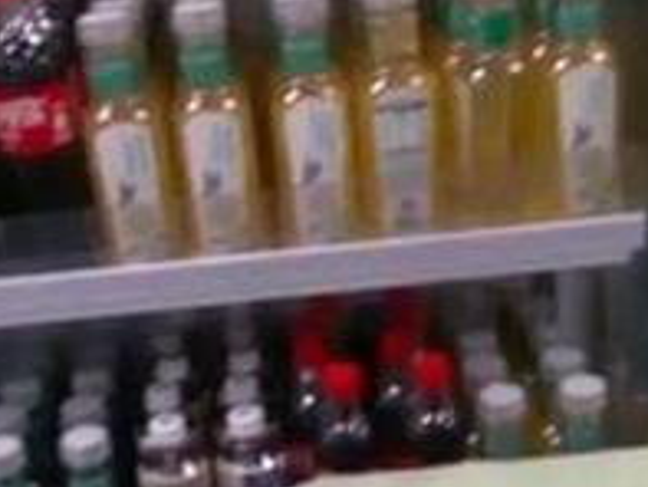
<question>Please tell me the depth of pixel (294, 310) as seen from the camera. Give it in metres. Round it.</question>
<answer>1.07</answer>
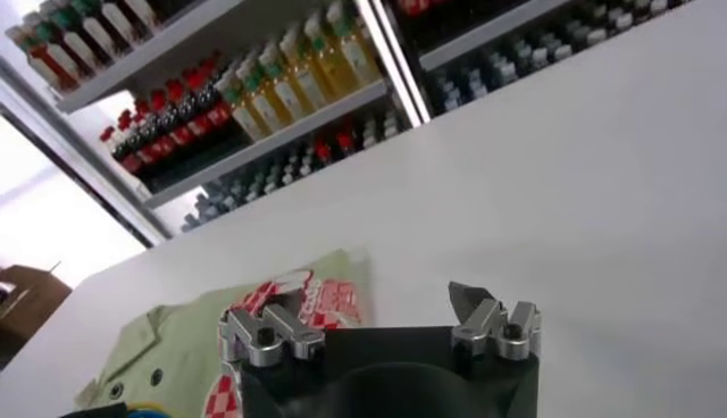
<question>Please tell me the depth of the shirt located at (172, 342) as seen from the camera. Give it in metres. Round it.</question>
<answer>0.40</answer>
